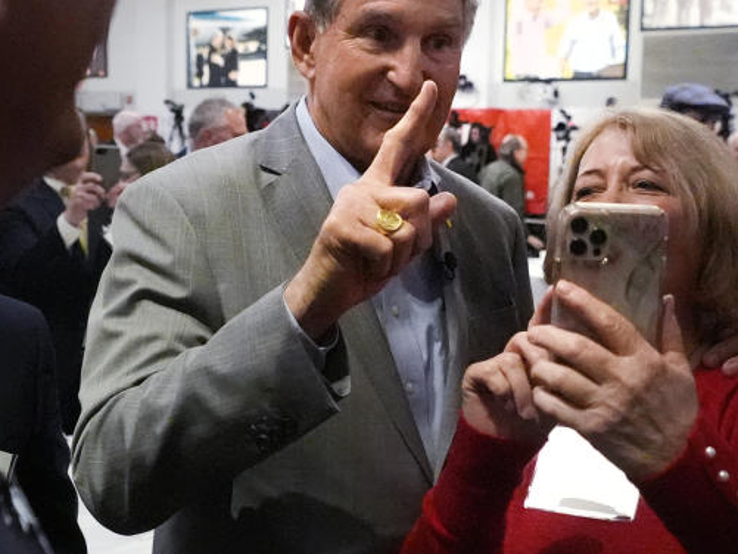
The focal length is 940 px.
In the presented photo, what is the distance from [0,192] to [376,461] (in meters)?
0.82

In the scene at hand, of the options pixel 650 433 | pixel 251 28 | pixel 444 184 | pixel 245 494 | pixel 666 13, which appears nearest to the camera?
pixel 650 433

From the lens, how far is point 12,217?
153 inches

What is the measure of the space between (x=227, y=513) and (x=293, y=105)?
691 millimetres

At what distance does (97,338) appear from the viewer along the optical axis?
1.38m

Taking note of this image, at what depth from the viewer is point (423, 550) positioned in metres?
1.23

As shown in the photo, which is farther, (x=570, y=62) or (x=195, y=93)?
(x=195, y=93)

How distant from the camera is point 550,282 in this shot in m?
1.29

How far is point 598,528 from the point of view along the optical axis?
49.8 inches

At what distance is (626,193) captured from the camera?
4.68ft

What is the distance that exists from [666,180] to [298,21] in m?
0.70

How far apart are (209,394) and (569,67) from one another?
1042 cm

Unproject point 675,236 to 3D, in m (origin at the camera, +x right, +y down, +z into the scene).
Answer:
(0.47, -0.06, 1.38)

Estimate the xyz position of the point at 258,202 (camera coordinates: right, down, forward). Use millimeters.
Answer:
(-161, -110, 1439)

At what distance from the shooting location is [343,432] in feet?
4.39

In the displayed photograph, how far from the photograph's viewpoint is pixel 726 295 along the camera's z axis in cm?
139

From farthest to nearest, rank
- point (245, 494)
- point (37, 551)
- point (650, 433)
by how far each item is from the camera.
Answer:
point (245, 494) → point (650, 433) → point (37, 551)

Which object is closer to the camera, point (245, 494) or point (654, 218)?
point (654, 218)

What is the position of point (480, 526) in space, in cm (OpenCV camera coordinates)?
(14, 32, 119)

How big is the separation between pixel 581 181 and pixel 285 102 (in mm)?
11909

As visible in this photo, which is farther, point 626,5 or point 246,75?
point 246,75

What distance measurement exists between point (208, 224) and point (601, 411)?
26.5 inches

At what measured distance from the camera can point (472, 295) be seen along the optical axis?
155cm
